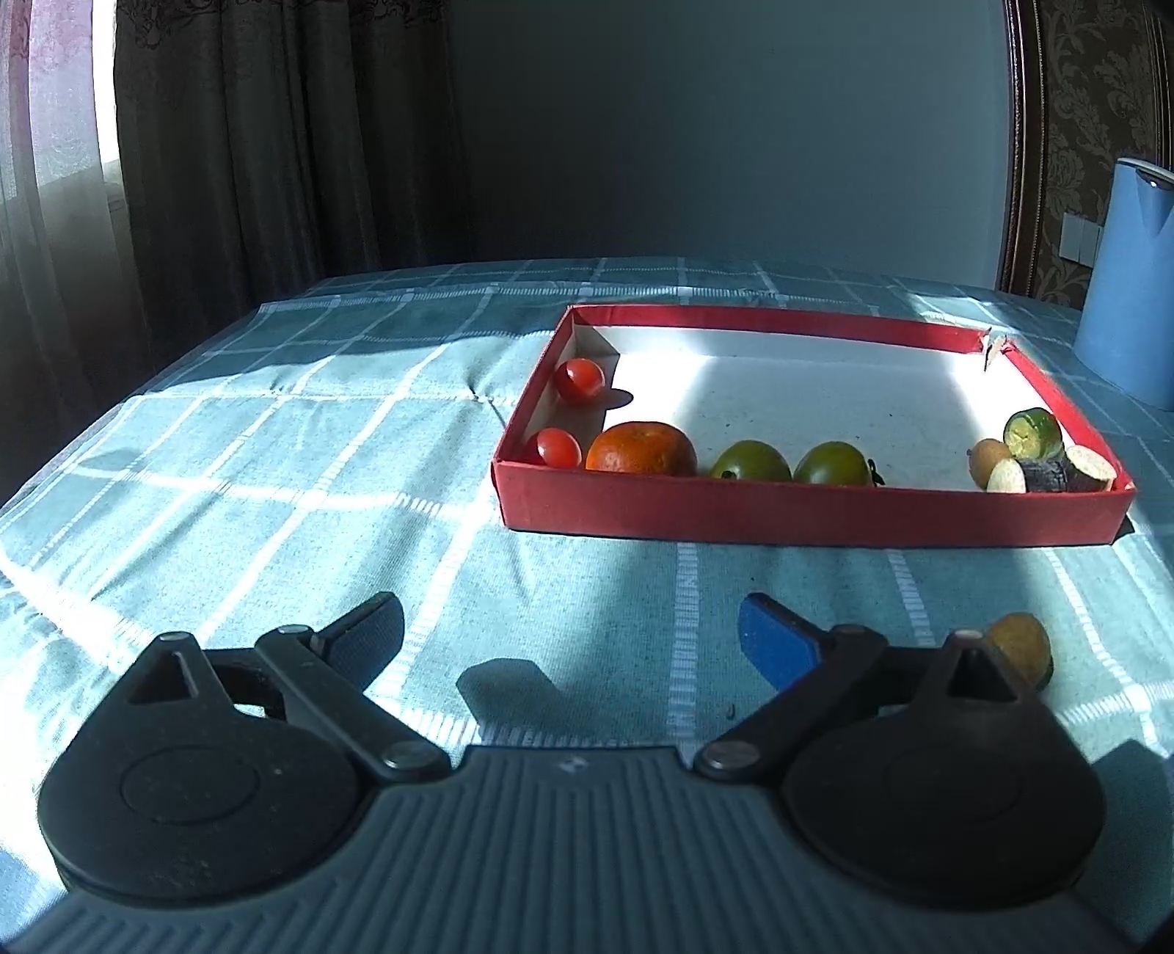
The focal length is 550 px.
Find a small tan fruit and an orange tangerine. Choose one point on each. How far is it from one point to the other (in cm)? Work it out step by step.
Small tan fruit: at (991, 456), depth ≈ 21.4 cm
Orange tangerine: at (643, 450), depth ≈ 21.2 cm
Gap in the image plane ≈ 18.2 cm
Depth gap = 21.4 - 21.2 = 0.2 cm
Straight-line distance = √(gap in the image plane² + depth gap²) = √(18.2² + 0.2²) = 18.2 cm
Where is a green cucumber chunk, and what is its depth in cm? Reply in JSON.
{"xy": [1033, 434], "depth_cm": 22.1}
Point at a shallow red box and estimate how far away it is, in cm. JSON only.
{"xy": [808, 507], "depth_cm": 19.3}
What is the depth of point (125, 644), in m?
0.166
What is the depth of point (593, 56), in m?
0.955
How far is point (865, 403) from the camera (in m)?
0.296
